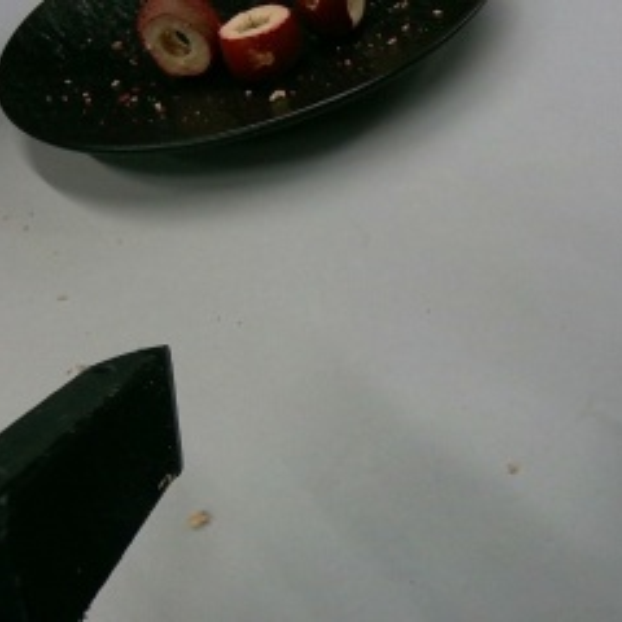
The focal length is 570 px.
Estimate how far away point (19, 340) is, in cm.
16.4
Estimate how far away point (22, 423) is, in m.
0.07
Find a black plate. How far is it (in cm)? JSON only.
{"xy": [89, 97], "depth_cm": 21.2}
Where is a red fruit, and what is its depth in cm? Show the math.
Pixel: (174, 37)
Opposite edges: (141, 37), (216, 37)
Size in the image = 216 − 141 = 75 px
Real size ≈ 2.8 cm
Depth = focal length × real size ÷ size in the image = 570 × 2.8 ÷ 75 = 21.3 cm
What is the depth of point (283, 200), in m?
0.18
